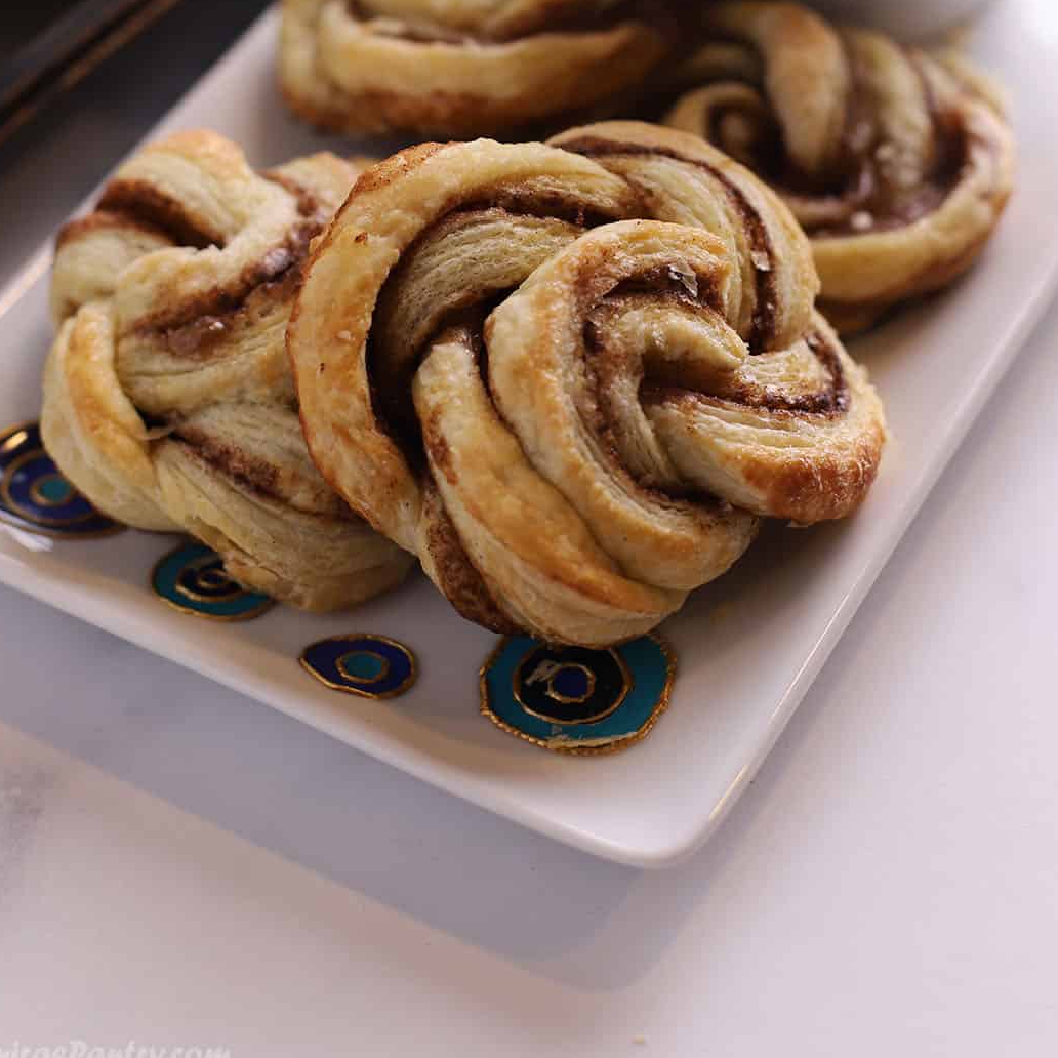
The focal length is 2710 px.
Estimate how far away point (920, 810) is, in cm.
42.3
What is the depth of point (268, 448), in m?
0.42
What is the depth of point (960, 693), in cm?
43.7
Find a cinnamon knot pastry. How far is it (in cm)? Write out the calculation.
Position in the image: (577, 376)
Edge pixels: (295, 310), (882, 443)
Apparent size = √((882 - 295)² + (443 - 310)²) = 602 px
Physical size ≈ 9.0 cm
Distance = focal length × physical size / apparent size = 2710 × 9.0 / 602 = 40.5 cm
